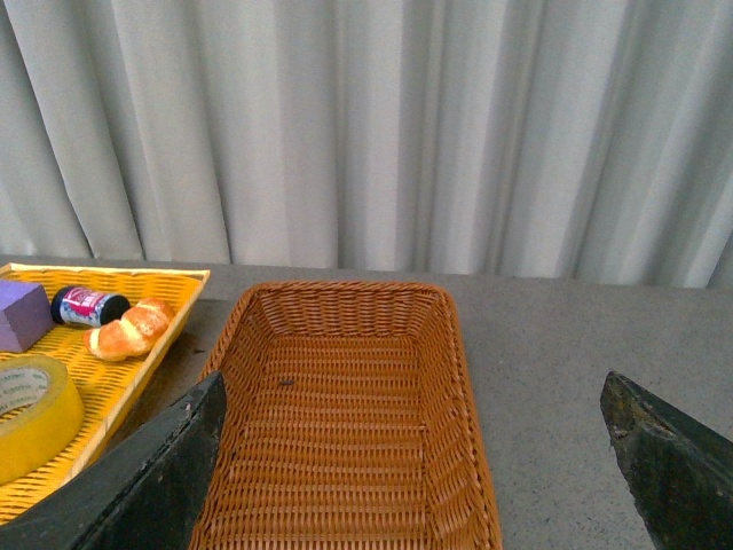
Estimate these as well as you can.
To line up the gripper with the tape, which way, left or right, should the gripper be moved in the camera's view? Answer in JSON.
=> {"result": "left"}
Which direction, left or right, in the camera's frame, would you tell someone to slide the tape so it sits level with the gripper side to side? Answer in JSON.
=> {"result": "right"}
